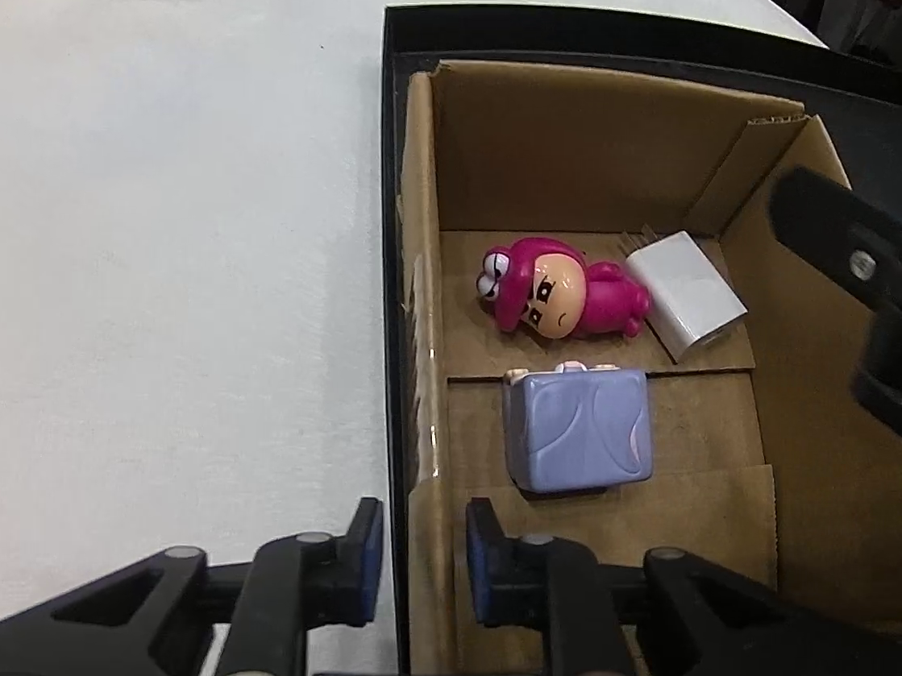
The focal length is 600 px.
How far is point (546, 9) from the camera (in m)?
0.278
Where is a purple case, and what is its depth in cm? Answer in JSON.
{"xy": [579, 433], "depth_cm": 18.4}
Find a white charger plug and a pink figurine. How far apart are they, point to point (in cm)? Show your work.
White charger plug: at (687, 304), depth ~ 21.9 cm
Pink figurine: at (559, 300), depth ~ 20.8 cm
Gap across the image ~ 5.6 cm
Depth gap = 21.9 - 20.8 = 1.1 cm
Total distance = sqrt(gap across the image**2 + depth gap**2) = sqrt(5.6**2 + 1.1**2) = 5.7 cm
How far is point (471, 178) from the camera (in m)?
0.220
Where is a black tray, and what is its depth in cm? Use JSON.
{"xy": [595, 35], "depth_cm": 29.1}
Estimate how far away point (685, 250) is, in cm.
22.9
